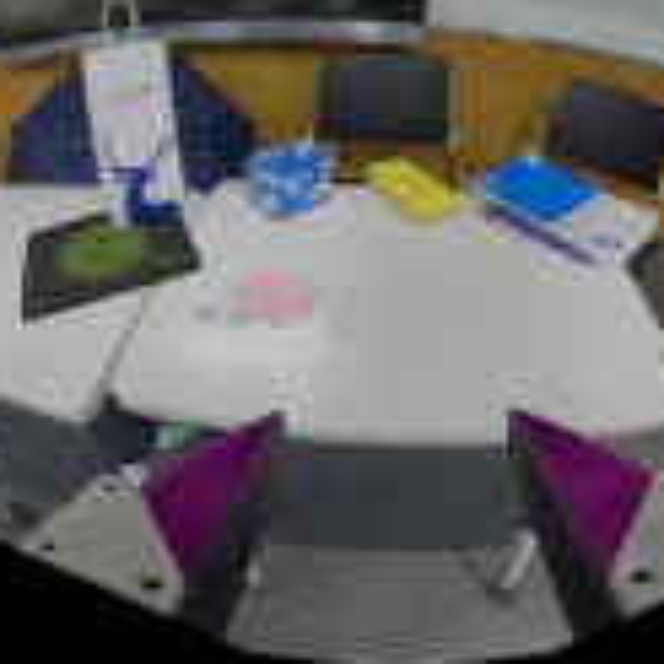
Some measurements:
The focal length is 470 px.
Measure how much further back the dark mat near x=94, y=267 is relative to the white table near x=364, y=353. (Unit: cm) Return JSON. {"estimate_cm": 10.2}
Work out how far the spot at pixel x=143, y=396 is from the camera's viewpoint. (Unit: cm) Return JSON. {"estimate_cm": 49.9}
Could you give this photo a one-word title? Tabletop
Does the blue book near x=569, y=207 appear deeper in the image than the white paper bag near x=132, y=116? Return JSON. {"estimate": true}
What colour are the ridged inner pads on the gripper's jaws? Purple or magenta
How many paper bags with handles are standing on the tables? There is one paper bag.
